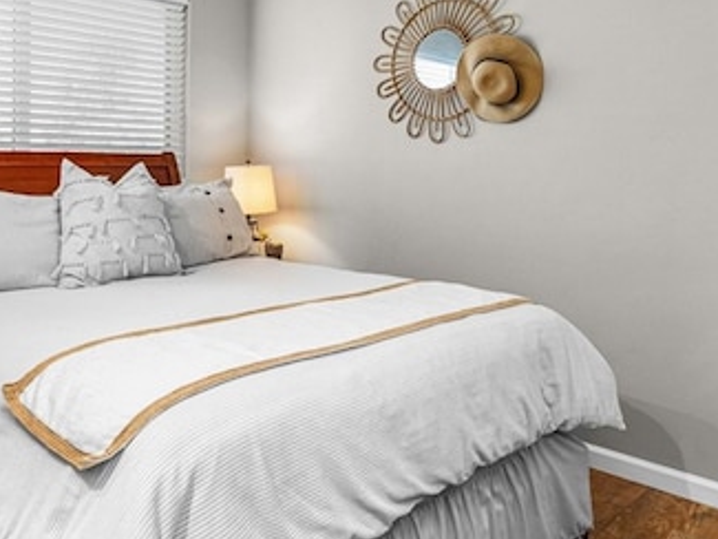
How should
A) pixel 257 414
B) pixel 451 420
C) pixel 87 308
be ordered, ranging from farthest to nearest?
pixel 87 308
pixel 451 420
pixel 257 414

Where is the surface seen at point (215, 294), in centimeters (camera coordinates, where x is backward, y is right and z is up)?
(-224, -46, -8)

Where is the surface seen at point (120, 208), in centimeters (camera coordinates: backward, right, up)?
(-258, -90, 23)

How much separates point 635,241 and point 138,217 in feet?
6.20

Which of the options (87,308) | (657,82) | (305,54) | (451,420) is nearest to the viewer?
(451,420)

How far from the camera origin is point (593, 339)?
9.85 feet

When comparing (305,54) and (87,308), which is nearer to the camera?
(87,308)

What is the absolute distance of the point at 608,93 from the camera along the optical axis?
9.39 feet

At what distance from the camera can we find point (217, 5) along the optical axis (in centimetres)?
400

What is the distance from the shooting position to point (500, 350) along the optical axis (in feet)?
6.22

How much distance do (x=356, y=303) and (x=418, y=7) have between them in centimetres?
189

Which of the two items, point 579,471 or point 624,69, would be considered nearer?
point 579,471

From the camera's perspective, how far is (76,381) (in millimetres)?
1343

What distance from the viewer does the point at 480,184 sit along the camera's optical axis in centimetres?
325

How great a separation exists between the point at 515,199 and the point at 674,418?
102cm

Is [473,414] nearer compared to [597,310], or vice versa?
[473,414]

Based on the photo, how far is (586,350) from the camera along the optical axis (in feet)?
7.16

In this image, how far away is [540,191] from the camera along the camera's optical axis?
308 centimetres

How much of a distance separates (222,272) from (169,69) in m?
1.62

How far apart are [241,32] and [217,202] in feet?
4.99

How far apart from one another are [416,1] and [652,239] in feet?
5.02

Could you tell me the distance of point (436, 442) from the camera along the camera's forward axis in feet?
5.35

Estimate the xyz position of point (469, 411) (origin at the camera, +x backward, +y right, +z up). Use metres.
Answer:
(-1.74, 0.25, -0.33)
